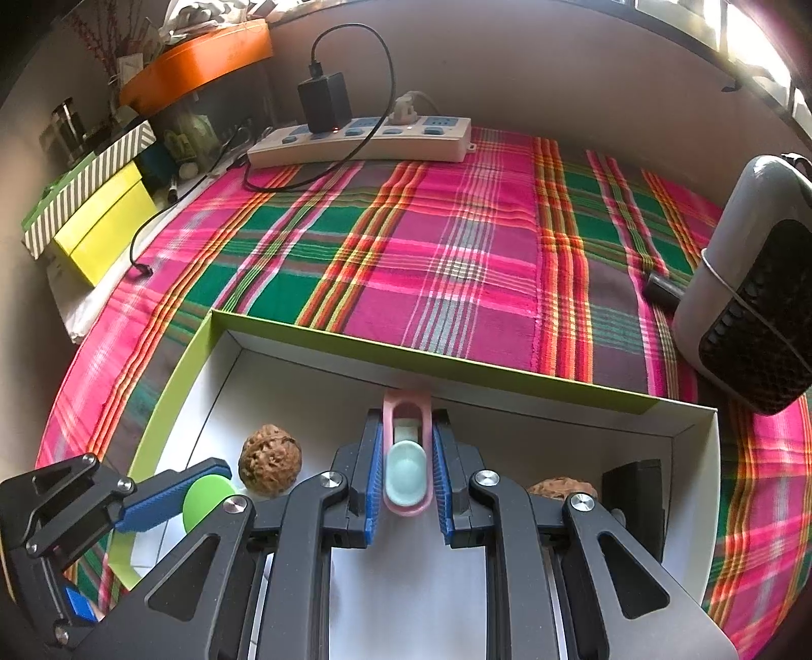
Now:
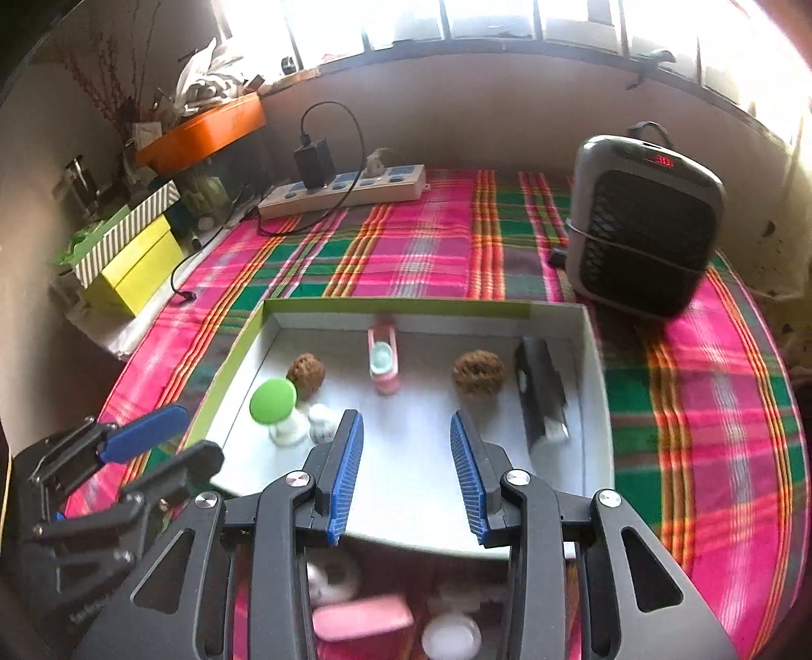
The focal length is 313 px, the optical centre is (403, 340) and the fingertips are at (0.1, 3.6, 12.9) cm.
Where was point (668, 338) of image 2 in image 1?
[754, 433]
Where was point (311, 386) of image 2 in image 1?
[277, 488]
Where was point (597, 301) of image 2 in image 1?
[702, 374]
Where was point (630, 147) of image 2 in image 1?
out of view
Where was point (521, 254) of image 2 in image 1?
[609, 274]
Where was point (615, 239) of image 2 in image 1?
[769, 316]
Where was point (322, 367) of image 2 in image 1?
[295, 456]
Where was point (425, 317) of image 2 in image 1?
[481, 389]
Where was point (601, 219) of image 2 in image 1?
[762, 280]
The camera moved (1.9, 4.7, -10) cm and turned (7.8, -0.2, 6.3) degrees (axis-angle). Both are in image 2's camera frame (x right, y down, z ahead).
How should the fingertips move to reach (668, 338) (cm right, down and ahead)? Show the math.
In image 1: (754, 433)
Lens distortion: too large to triangulate
Depth by eye ≈ 18.5 cm
Right of the camera ≈ 21.3 cm
Down from the camera ≈ -0.2 cm
Offset = (right, down, depth) - fingertips = (21.3, -0.2, 18.5) - (0.1, 3.6, 12.9) = (21.2, -3.8, 5.6) cm
Would closing now pinch that exact spot? no
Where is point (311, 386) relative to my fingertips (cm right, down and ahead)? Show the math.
In image 1: (277, 488)
Lens distortion: too large to triangulate
Depth by eye ≈ 19.6 cm
Right of the camera ≈ -6.0 cm
Down from the camera ≈ 3.0 cm
Offset = (right, down, depth) - fingertips = (-6.0, 3.0, 19.6) - (0.1, 3.6, 12.9) = (-6.1, -0.6, 6.7) cm
Would closing now pinch that exact spot? no
